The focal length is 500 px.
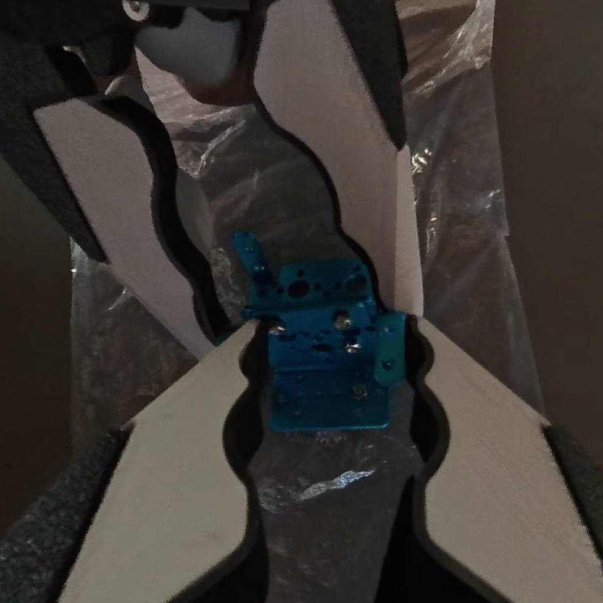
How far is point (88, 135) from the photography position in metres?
0.139

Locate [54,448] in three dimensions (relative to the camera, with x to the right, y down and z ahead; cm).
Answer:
(-9.5, 6.0, 19.7)

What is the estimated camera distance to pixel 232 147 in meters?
0.217

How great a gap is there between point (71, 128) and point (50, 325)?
0.337 ft

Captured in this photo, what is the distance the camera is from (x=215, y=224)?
0.683ft

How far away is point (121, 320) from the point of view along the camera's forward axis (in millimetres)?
206

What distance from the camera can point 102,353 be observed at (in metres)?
0.204

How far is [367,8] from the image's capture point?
11.9 centimetres

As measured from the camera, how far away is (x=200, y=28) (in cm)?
14.4

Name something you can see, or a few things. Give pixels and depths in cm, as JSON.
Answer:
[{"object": "plastic bag", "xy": [457, 178], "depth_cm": 18.9}, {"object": "bracket", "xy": [322, 396], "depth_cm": 16.4}]

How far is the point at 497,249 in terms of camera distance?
17.7 cm

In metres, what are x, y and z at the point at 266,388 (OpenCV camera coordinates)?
(-0.011, 0.033, 0.177)
